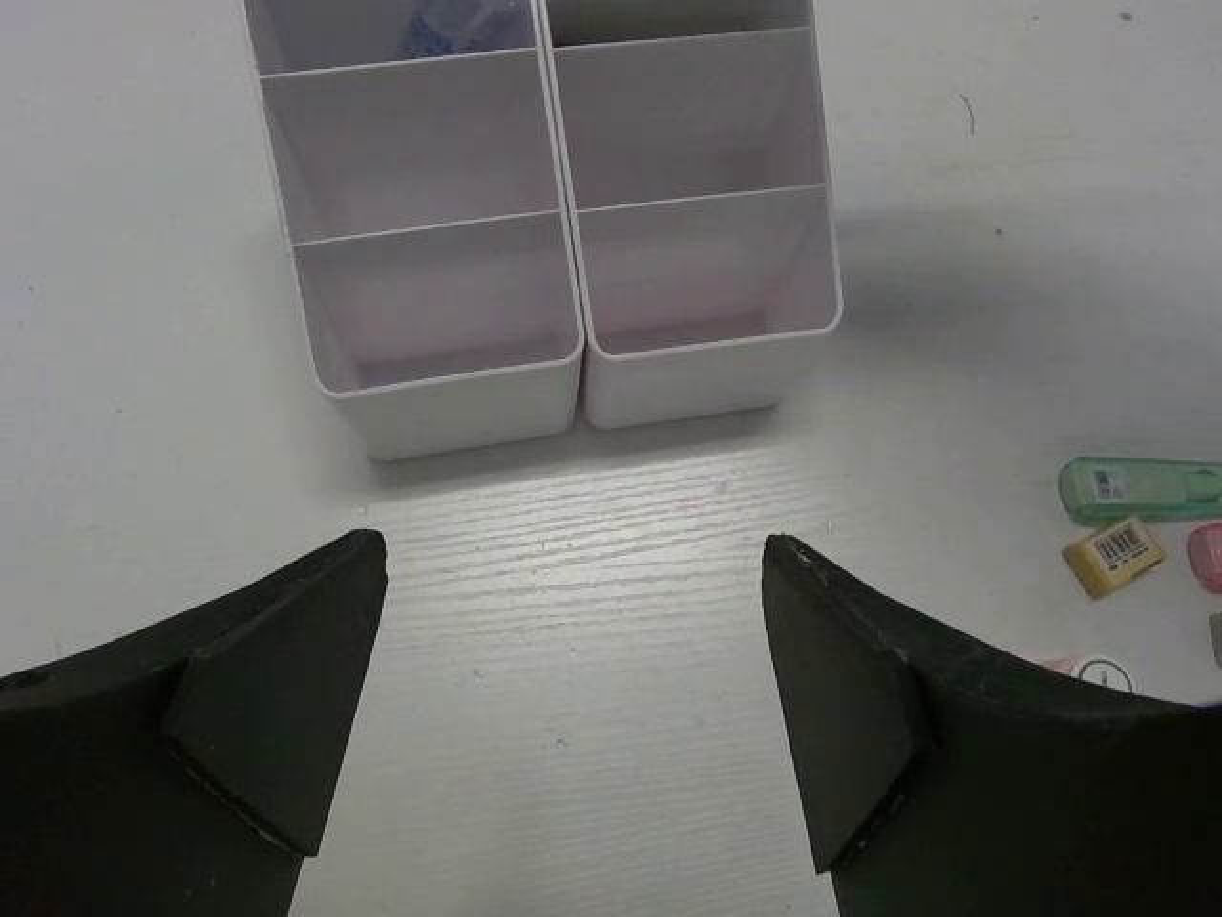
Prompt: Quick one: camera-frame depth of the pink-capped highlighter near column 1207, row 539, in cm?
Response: approximately 31.9 centimeters

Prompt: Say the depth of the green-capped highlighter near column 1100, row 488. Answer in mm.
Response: approximately 320 millimeters

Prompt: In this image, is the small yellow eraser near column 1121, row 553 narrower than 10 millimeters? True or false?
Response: false

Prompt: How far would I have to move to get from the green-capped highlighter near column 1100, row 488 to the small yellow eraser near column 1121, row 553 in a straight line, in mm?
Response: approximately 28 millimeters

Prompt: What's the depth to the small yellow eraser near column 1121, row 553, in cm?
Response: approximately 31.2 centimeters

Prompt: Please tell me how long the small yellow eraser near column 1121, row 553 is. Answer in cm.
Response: approximately 3.5 centimeters

